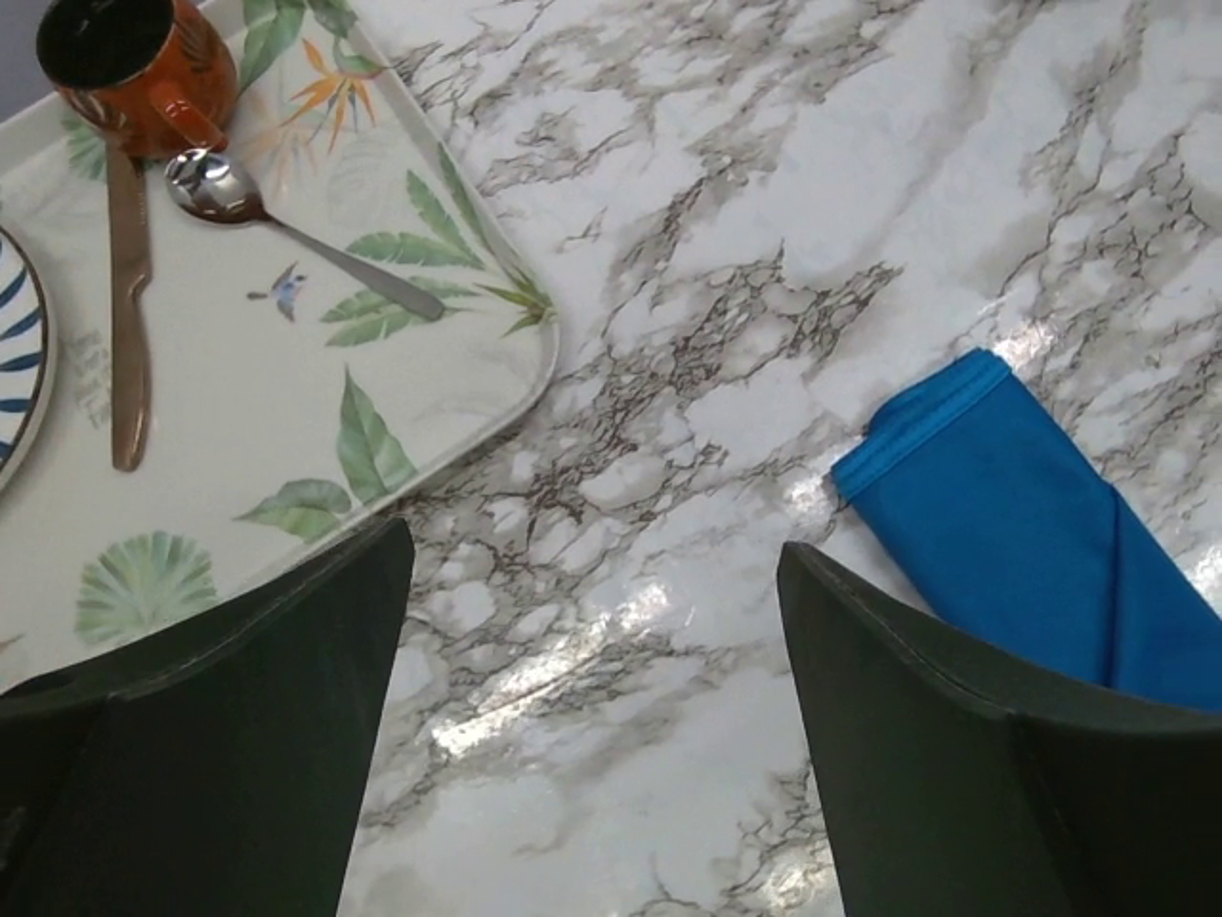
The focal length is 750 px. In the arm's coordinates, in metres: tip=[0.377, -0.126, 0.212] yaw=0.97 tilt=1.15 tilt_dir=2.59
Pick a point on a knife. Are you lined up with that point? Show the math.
Knife: at (125, 176)
Spot straight below the gripper: (647, 625)
Gap right in the image: about -0.273 m
Gap up in the image: about 0.234 m
Image right, in the arm's axes = (cos(yaw), sin(yaw)) = (cos(0.97), sin(0.97)) = (0.565, 0.825)
Image up, in the arm's axes = (-sin(yaw), cos(yaw)) = (-0.825, 0.565)
Move = gap right * image right + gap up * image up = -0.273 * (0.565, 0.825) + 0.234 * (-0.825, 0.565) = (-0.347, -0.093) m
Goal = tip + move = (0.377, -0.126) + (-0.347, -0.093) = (0.030, -0.219) m
Distance to move = sqrt((-0.347)^2 + (-0.093)^2) = 0.359 m
Lined up (within 0.02 m)? 0.359 >= 0.02, so no
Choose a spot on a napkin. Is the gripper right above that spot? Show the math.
Napkin: at (1020, 545)
Spot straight below the gripper: (647, 625)
Gap right in the image: about 0.156 m
Gap up in the image: about 0.029 m
Image right, in the arm's axes = (cos(yaw), sin(yaw)) = (cos(0.97), sin(0.97)) = (0.565, 0.825)
Image up, in the arm's axes = (-sin(yaw), cos(yaw)) = (-0.825, 0.565)
Move = gap right * image right + gap up * image up = 0.156 * (0.565, 0.825) + 0.029 * (-0.825, 0.565) = (0.064, 0.145) m
Goal = tip + move = (0.377, -0.126) + (0.064, 0.145) = (0.441, 0.019) m
Distance to move = sqrt(0.064^2 + 0.145^2) = 0.158 m
Lined up (within 0.02 m)? 0.158 >= 0.02, so no
